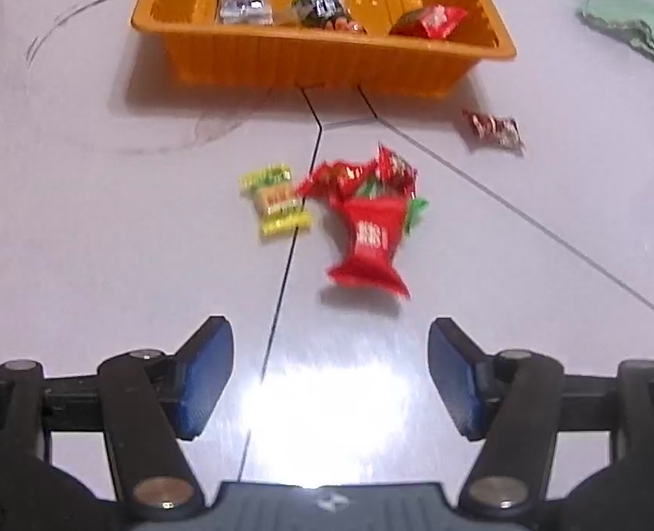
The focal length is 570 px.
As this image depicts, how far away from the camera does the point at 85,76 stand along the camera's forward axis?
0.406 metres

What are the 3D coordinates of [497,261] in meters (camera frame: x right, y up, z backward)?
(0.112, 0.001, -0.366)

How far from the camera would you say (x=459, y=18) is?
16.72 inches

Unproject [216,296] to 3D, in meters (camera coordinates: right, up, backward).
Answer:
(-0.064, -0.018, -0.327)

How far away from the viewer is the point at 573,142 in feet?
1.439

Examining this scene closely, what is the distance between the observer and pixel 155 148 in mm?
377

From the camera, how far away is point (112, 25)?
44.4 centimetres

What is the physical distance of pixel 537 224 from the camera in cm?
38.7

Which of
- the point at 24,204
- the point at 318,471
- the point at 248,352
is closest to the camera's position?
the point at 318,471

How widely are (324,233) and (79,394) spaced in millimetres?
275

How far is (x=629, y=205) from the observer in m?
0.409

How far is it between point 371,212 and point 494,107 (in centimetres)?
18.3

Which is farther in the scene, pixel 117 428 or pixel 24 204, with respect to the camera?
pixel 24 204

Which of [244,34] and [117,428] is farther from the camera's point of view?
[244,34]

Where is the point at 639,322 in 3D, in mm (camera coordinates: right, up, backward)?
(215, -46, -352)

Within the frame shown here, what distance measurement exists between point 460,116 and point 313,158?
131mm

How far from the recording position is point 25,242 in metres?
0.325

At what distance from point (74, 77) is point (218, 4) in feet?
0.465

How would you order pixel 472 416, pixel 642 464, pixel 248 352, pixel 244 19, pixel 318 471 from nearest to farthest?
pixel 642 464 < pixel 472 416 < pixel 318 471 < pixel 248 352 < pixel 244 19

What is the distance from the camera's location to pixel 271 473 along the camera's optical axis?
278 mm

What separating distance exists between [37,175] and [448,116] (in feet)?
1.020

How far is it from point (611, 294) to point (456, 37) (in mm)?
248

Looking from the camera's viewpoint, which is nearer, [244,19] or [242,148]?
[242,148]
